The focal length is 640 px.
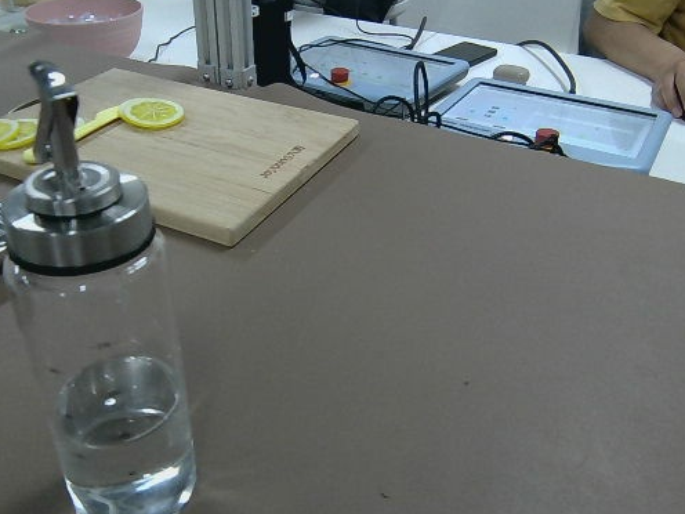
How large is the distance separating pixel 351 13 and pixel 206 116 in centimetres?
96.7

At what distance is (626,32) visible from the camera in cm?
117.6

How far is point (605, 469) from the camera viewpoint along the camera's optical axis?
33.7cm

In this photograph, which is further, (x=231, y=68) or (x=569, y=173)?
(x=231, y=68)

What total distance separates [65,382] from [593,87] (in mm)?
1048

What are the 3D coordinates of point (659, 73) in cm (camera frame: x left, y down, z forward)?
(-51.8, -29.9, 107.0)

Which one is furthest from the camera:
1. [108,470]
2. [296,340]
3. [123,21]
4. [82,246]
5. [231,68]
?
[123,21]

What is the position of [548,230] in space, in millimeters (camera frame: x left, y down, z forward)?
(-168, -22, 529)

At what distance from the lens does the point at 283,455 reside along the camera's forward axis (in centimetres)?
33.7

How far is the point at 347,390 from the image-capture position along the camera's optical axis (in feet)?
1.235

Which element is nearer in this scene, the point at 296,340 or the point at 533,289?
the point at 296,340

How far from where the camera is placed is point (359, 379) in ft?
1.261

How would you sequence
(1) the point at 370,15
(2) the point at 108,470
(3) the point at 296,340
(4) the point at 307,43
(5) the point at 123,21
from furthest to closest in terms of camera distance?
(1) the point at 370,15
(4) the point at 307,43
(5) the point at 123,21
(3) the point at 296,340
(2) the point at 108,470

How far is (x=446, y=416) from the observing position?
0.362 m

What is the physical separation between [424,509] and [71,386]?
17.8 cm

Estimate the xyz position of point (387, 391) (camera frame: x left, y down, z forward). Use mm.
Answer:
(-26, 80, 377)

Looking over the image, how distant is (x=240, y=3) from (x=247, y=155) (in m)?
0.218

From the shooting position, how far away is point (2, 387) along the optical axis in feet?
1.205

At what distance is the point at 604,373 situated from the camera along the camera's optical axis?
1.295 ft

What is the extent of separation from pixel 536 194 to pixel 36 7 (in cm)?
94.4

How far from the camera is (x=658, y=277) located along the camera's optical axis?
47.9cm

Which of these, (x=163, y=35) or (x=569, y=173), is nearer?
(x=569, y=173)

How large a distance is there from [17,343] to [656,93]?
993 millimetres
